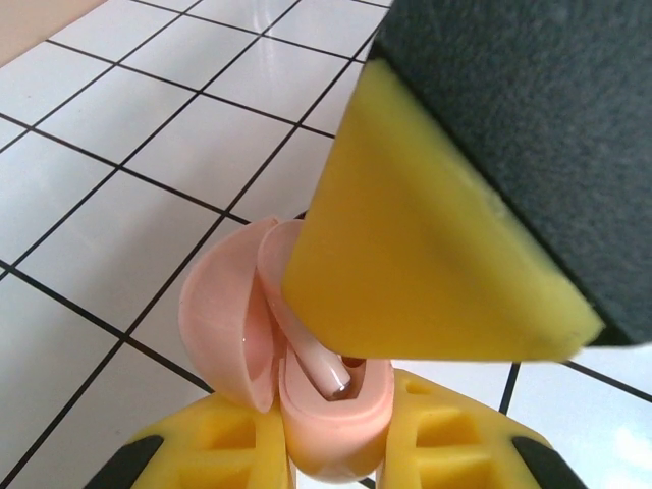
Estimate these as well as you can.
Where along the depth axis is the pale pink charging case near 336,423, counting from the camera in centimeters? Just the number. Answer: 6.3
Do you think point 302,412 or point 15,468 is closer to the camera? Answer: point 302,412
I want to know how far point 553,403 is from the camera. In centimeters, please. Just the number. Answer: 20.3
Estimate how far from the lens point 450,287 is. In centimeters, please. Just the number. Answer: 4.2
